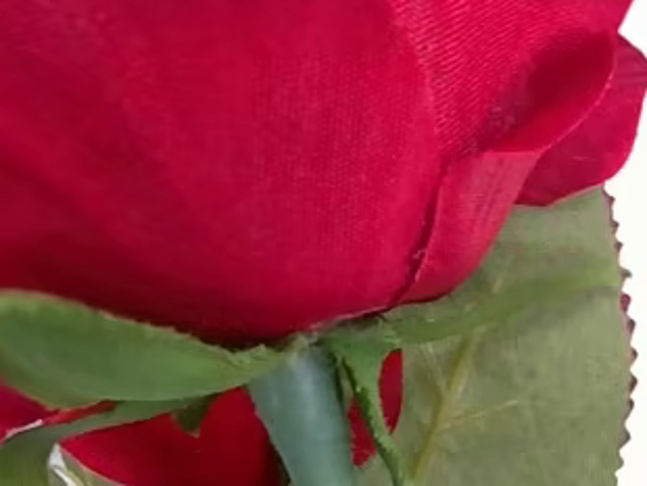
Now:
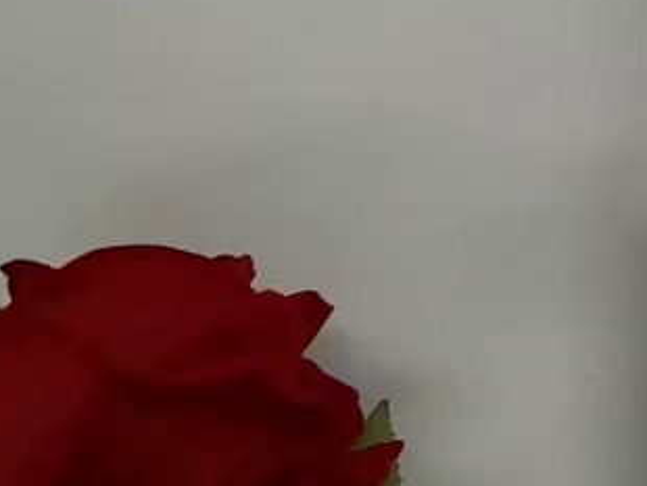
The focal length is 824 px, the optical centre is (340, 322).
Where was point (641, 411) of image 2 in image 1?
out of view
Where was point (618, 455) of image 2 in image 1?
out of view
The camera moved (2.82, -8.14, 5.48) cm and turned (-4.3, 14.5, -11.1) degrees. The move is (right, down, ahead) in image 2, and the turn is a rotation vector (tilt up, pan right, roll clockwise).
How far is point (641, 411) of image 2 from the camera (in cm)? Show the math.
Match in image 1: out of view, so can't triangulate
Depth ≈ 18.8 cm
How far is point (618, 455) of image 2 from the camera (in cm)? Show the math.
Match in image 1: out of view, so can't triangulate
Depth ≈ 18.8 cm
